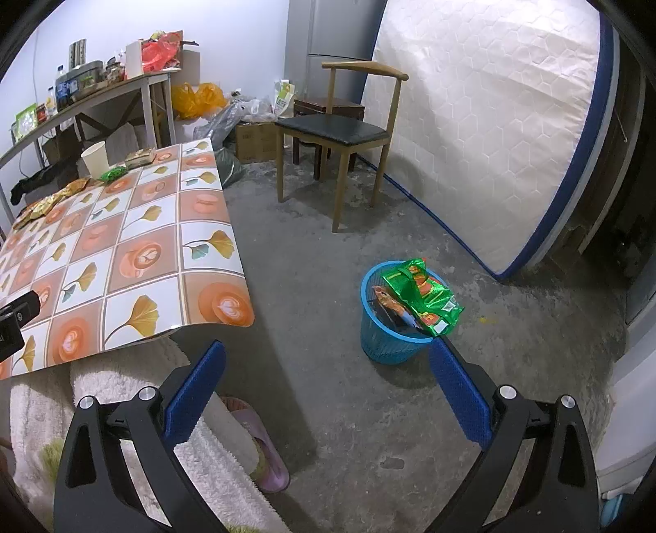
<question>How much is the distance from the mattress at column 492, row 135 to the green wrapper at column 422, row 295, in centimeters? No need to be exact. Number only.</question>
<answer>83</answer>
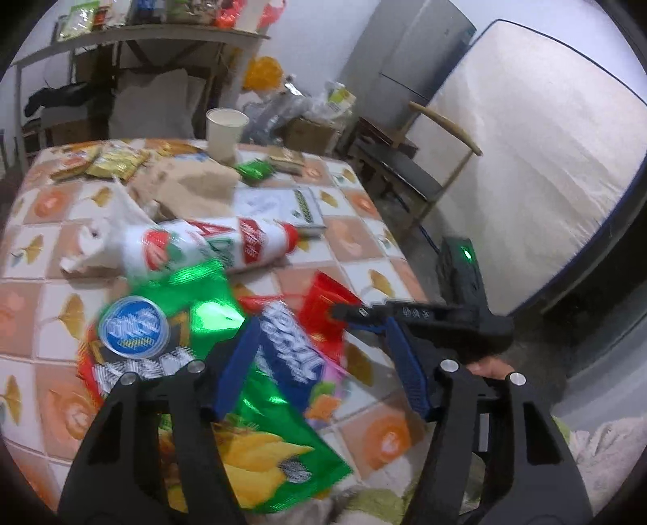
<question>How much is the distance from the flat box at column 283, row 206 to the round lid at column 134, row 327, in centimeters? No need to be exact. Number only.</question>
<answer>25</answer>
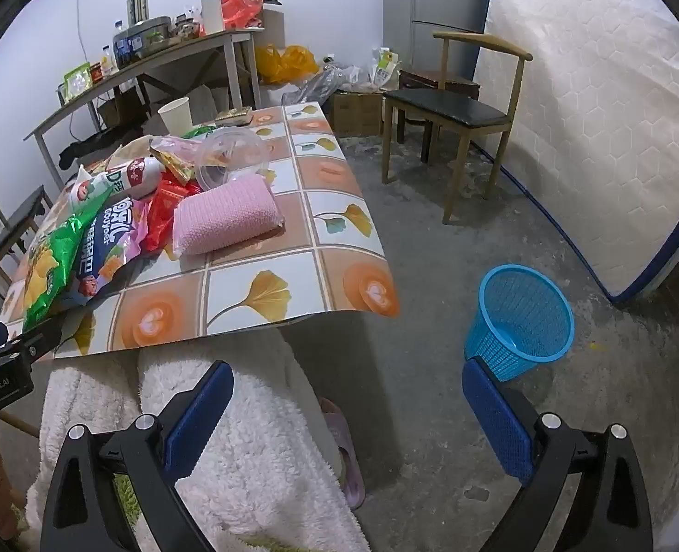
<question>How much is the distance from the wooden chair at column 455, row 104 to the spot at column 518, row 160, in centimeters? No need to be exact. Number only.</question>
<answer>61</answer>
